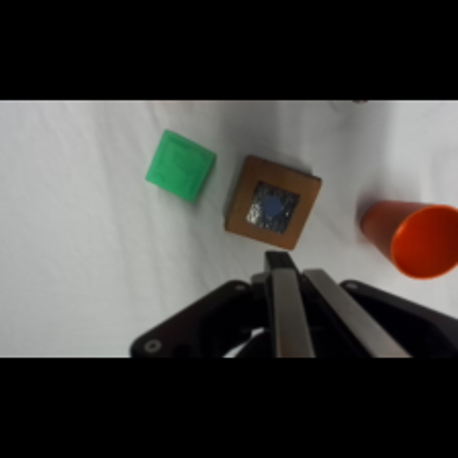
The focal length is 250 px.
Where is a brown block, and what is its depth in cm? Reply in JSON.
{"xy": [256, 170], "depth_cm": 27.2}
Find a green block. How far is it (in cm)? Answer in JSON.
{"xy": [180, 166], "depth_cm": 25.8}
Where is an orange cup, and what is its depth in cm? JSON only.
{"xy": [420, 240], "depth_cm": 30.3}
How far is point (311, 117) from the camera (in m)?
0.293
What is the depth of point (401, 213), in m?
0.259
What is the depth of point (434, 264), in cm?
27.9
